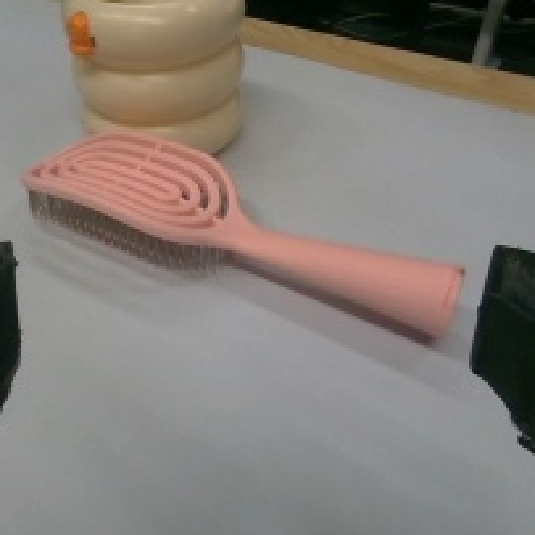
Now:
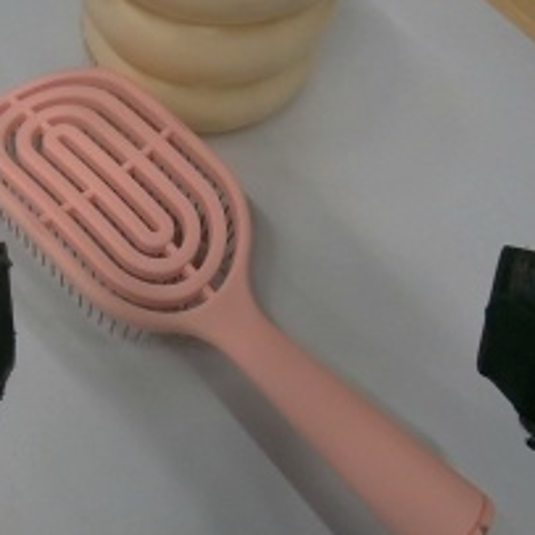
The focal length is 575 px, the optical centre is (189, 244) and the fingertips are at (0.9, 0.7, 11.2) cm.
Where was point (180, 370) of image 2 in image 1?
[213, 291]
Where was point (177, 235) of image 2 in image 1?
[184, 194]
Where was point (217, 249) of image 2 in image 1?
[215, 198]
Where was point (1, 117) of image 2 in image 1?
[44, 168]
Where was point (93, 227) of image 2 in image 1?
[126, 195]
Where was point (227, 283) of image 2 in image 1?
[228, 215]
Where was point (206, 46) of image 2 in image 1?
[168, 84]
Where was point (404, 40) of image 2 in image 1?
[302, 97]
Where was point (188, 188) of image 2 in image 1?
[184, 170]
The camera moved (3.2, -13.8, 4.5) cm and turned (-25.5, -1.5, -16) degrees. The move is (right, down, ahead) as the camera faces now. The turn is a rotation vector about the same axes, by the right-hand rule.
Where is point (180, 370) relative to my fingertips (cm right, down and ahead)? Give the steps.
Match in image 1: (213, 291)
Lens distortion: small
With the camera's turn undone = (213, 291) rotated by (25.5, 1.5, 16) degrees = (253, 36)
Disparity in y = 36 − 370 = -334 px
Pixels from centre = 36 − 244 = -208 px
Depth = (focal length × move down − pixels from centre × move ahead) / disparity = (575 × (-13.8) − (-208) × 4.5) / (-334) = (-7935 − (-936)) / (-334) = -6999 / (-334) = 21.0 cm
Right of the camera = (x − centre x) × depth / focal length = (180 − 189) × 21.0 / 575 = -0.3 cm
Down from the camera = (y − centre y) × depth / focal length = (370 − 244) × 21.0 / 575 = 4.6 cm
From the fingertips = (right, down, depth) − fingertips = (-0.3, 4.6, 21.0) − (0.9, 0.7, 11.2) = (-1.2, 3.9, 9.8) cm
Between the fingers? no
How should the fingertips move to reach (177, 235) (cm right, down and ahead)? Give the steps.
Match in image 1: (184, 194)
Lens distortion: small
With the camera's turn undone = (184, 194) rotated by (25.5, 1.5, 16) degrees = (255, -87)
Disparity in y = -87 − 235 = -322 px
Pixels from centre = -87 − 244 = -331 px
Depth = (focal length × move down − pixels from centre × move ahead) / disparity = (575 × (-13.8) − (-331) × 4.5) / (-322) = (-7935 − (-1489.5)) / (-322) = -6445.5 / (-322) = 20.0 cm
Right of the camera = (x − centre x) × depth / focal length = (177 − 189) × 20.0 / 575 = -0.4 cm
Down from the camera = (y − centre y) × depth / focal length = (235 − 244) × 20.0 / 575 = -0.3 cm
From the fingertips = (right, down, depth) − fingertips = (-0.4, -0.3, 20.0) − (0.9, 0.7, 11.2) = (-1.3, -1.0, 8.8) cm
Between the fingers? no
